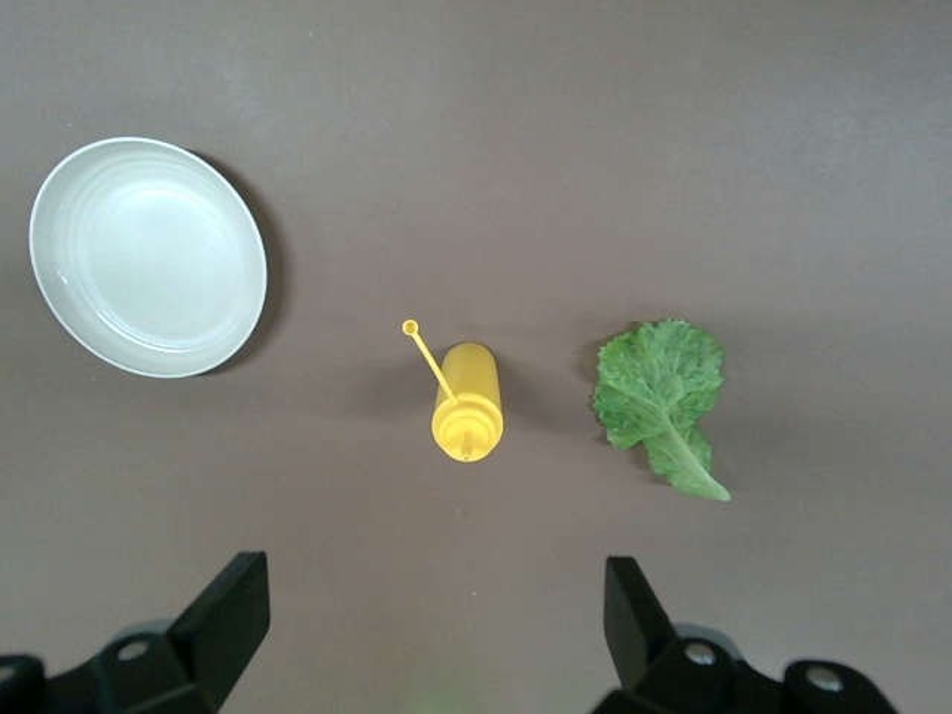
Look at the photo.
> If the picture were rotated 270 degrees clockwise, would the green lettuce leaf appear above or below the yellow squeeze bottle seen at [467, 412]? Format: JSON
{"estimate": "above"}
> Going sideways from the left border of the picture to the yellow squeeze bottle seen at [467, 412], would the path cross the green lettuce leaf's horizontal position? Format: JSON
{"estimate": "no"}
